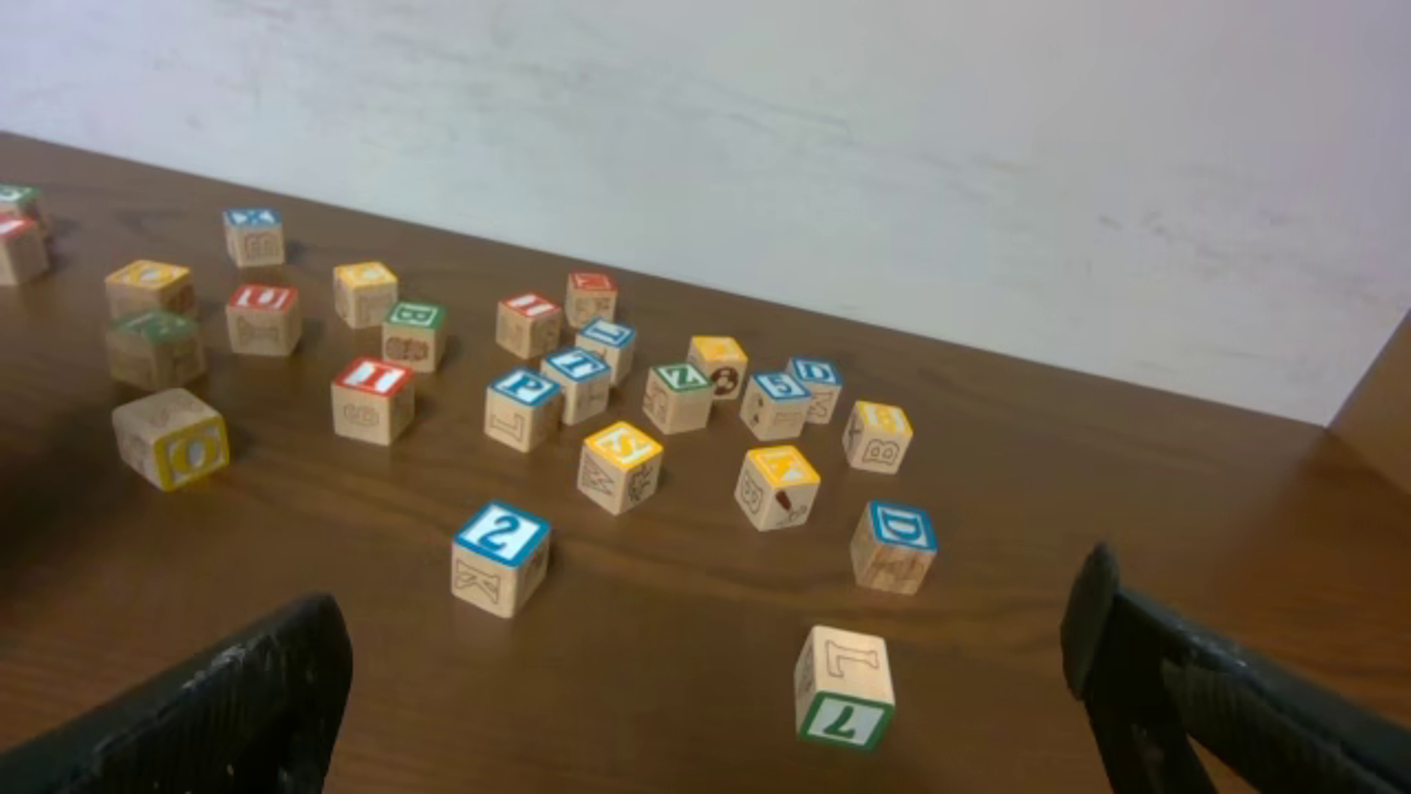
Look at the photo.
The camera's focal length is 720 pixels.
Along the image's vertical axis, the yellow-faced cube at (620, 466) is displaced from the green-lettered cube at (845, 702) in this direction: up.
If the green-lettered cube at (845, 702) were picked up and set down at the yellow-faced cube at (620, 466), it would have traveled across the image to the left.
